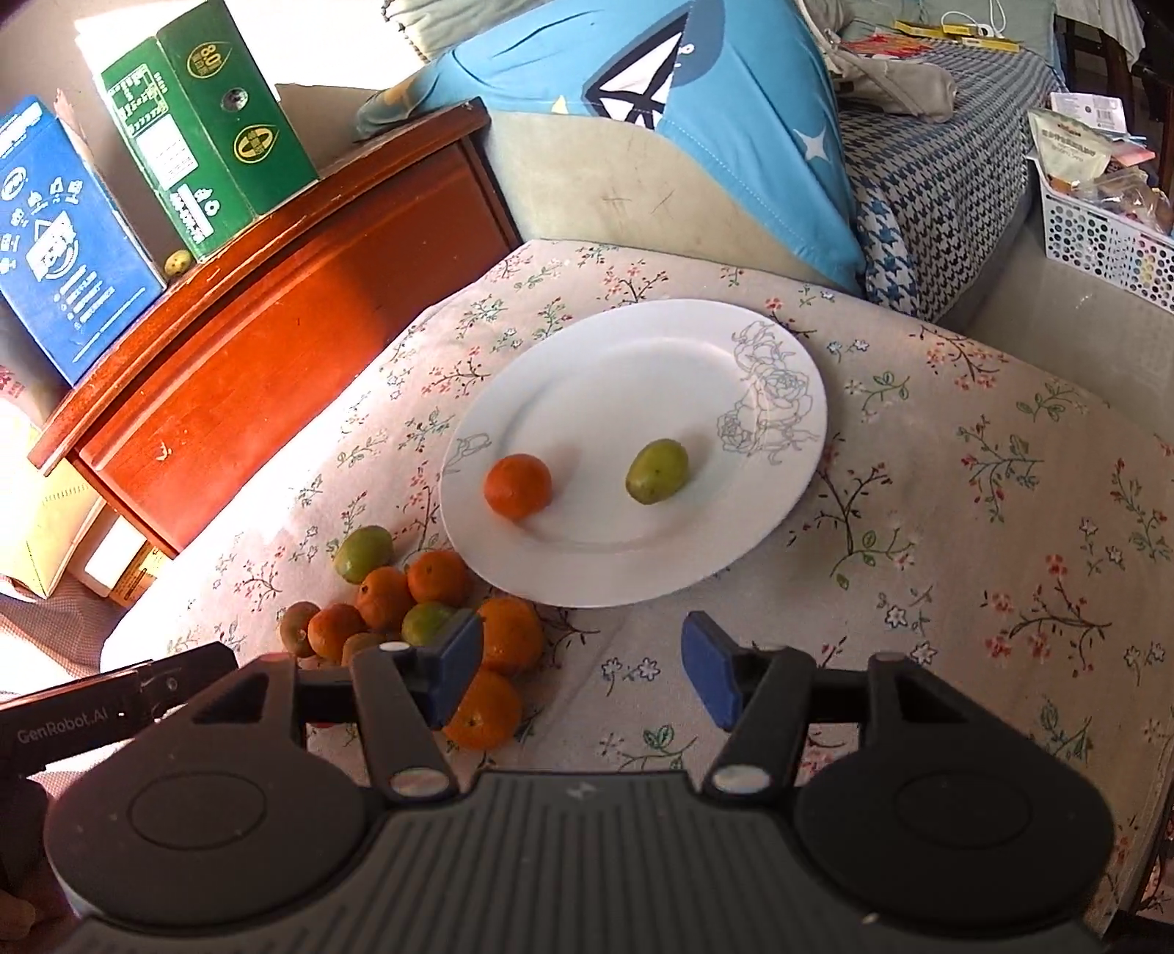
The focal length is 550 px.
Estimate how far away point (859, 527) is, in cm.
20.5
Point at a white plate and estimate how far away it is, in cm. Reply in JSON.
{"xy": [588, 566], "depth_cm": 22.9}
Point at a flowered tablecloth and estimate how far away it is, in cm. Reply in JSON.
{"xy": [990, 514], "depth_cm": 18.1}
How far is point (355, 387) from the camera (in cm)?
43.4
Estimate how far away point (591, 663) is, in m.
0.211
